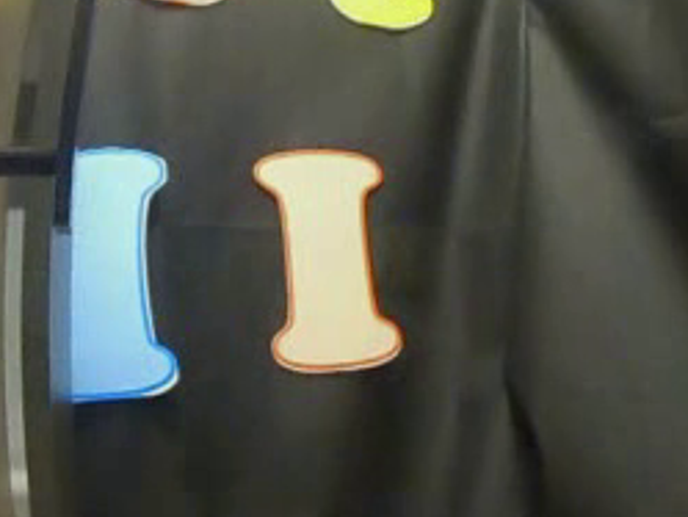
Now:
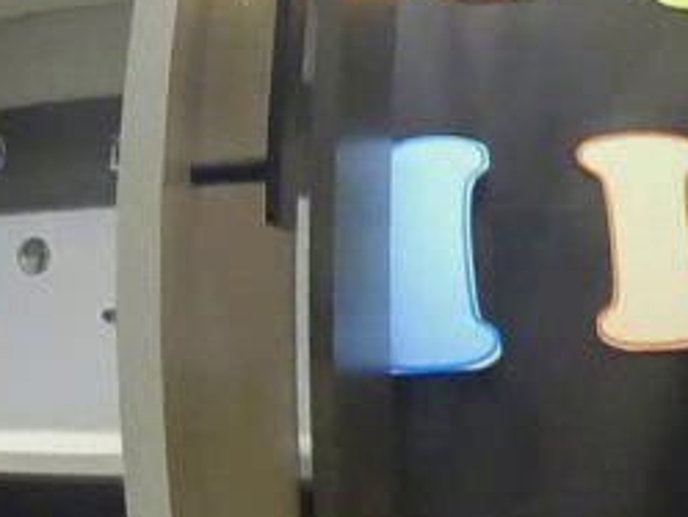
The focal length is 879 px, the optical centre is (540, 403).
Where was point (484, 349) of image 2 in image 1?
[162, 374]
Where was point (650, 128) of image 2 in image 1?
[329, 145]
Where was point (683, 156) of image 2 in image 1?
[360, 174]
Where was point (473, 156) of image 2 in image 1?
[152, 170]
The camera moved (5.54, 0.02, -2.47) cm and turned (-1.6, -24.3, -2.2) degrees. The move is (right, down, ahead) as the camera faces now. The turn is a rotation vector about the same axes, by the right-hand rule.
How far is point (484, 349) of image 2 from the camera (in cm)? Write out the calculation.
Match in image 1: (162, 374)
Lens distortion: too large to triangulate
Depth by eye ≈ 94.5 cm
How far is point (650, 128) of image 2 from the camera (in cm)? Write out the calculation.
Match in image 1: (329, 145)
Lens distortion: too large to triangulate
Depth by eye ≈ 109.1 cm
